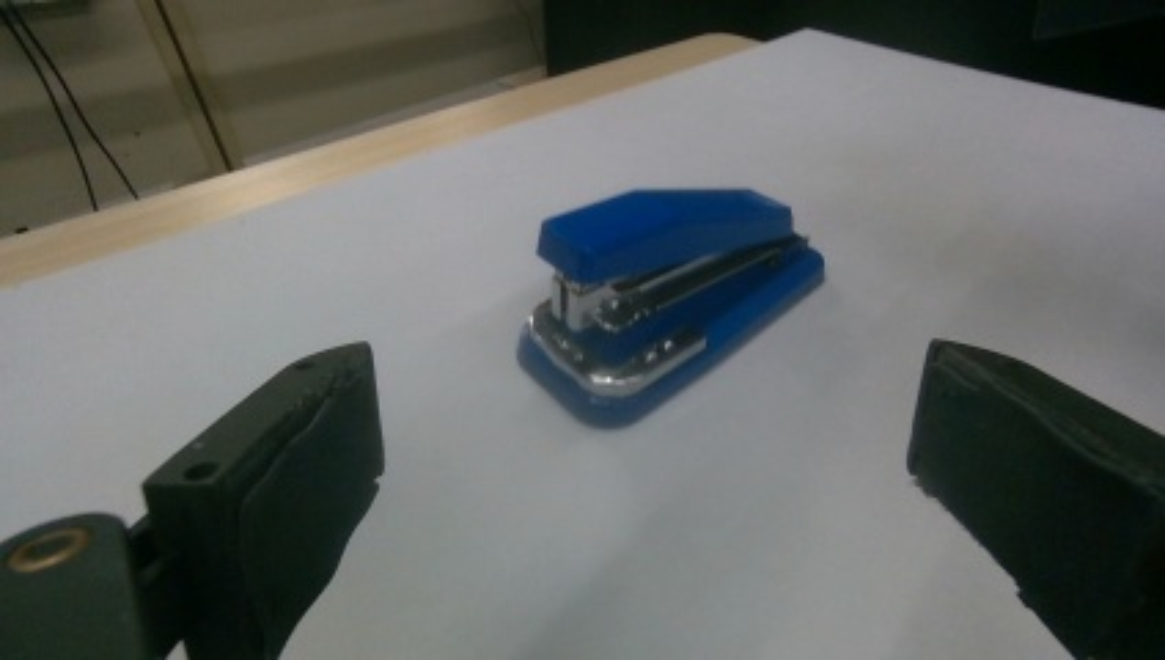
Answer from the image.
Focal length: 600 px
### Where along the depth axis is the stapler at 685,265, counting from the camera? Measure in inches.
about 8.5 inches

### Please tell me how long the stapler at 685,265 is. Measure in inches.
about 4.5 inches

